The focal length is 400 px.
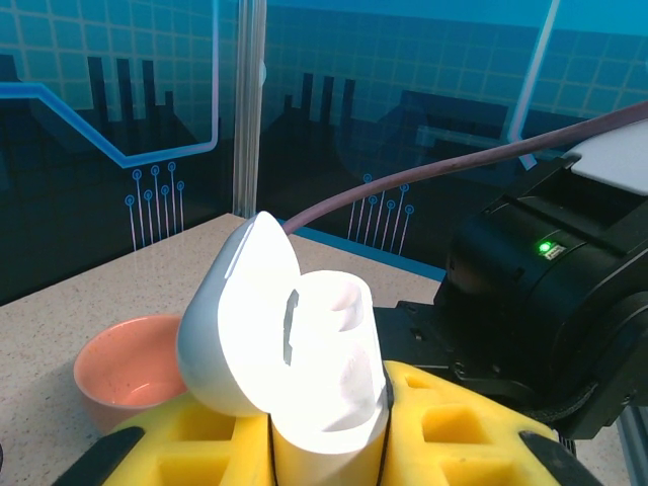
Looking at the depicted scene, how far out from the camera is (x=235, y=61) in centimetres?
75.6

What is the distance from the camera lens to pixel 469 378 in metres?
0.137

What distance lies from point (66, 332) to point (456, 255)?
1.560 ft

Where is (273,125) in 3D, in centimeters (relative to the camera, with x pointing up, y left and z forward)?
(24.1, 10.3, 80.9)

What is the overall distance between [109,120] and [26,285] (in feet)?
0.828

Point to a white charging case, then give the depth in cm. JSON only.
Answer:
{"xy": [324, 365], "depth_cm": 7.7}

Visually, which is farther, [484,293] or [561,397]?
[484,293]

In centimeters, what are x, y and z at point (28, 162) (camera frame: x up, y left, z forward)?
(9.9, 36.6, 48.4)

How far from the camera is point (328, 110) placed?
2.456 feet

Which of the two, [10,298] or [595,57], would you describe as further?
[595,57]

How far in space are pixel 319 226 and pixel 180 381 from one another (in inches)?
19.38

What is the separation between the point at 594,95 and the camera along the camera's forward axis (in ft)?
1.844

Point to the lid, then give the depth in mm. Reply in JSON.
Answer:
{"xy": [238, 324], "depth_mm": 65}

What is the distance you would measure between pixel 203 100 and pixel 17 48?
0.994 ft

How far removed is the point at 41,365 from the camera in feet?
1.355

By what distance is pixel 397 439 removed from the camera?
0.061m

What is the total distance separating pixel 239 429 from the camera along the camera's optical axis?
0.063 meters

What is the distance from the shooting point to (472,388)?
5.39 inches

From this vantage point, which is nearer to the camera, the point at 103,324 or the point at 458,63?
the point at 103,324
